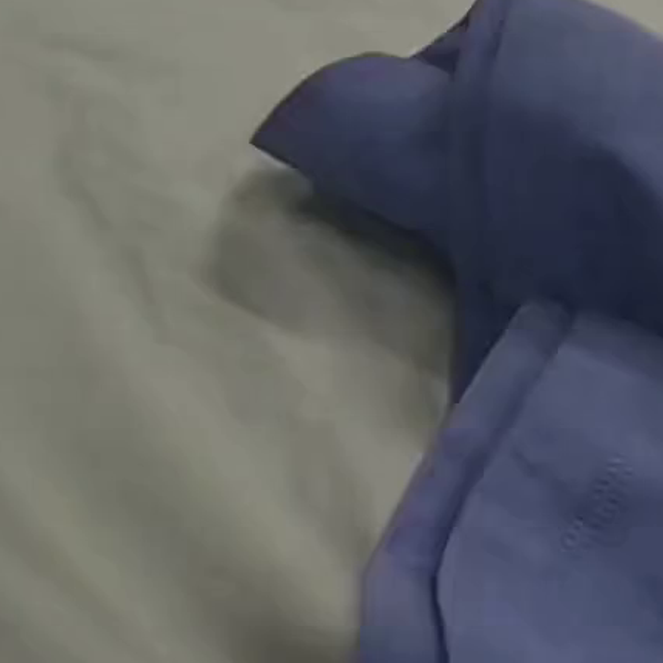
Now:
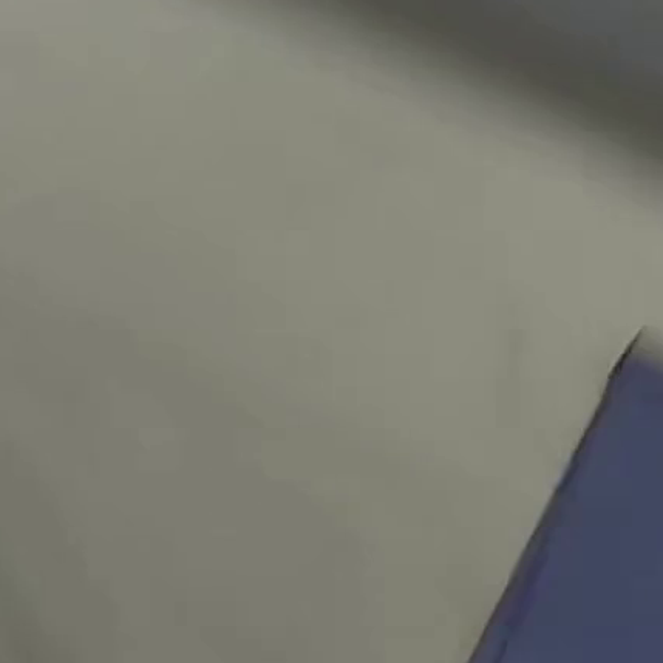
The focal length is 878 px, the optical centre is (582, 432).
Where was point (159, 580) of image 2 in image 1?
out of view
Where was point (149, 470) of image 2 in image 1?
out of view
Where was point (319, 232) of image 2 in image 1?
out of view
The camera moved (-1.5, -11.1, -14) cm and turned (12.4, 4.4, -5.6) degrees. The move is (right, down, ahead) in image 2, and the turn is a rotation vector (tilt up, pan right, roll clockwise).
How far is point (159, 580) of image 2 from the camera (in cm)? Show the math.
Same point in image 1: out of view, so can't triangulate
Depth by eye ≈ 28.3 cm
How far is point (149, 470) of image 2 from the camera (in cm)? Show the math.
Same point in image 1: out of view, so can't triangulate
Depth by eye ≈ 31.4 cm
